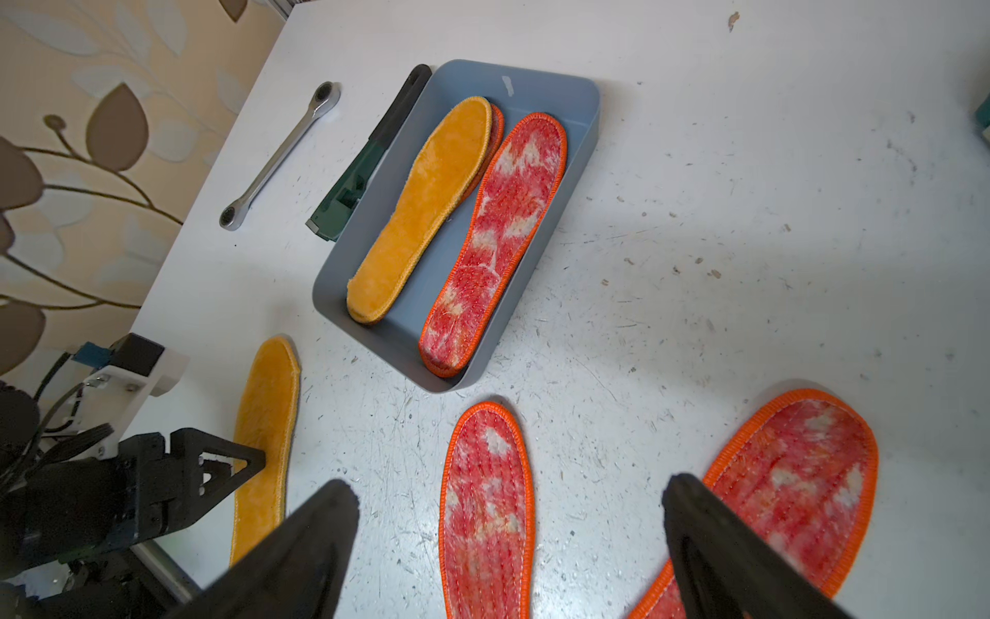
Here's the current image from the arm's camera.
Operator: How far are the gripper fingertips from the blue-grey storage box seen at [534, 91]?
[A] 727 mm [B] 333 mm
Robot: B
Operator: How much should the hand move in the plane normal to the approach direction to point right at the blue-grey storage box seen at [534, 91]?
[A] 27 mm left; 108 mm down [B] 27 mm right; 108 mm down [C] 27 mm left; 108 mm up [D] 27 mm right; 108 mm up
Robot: D
